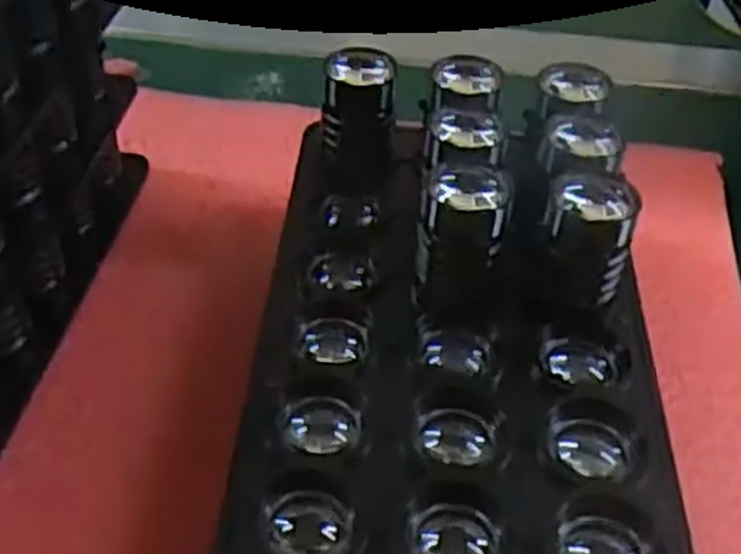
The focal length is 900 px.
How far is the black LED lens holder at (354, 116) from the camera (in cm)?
27.2
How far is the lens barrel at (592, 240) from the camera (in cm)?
23.5
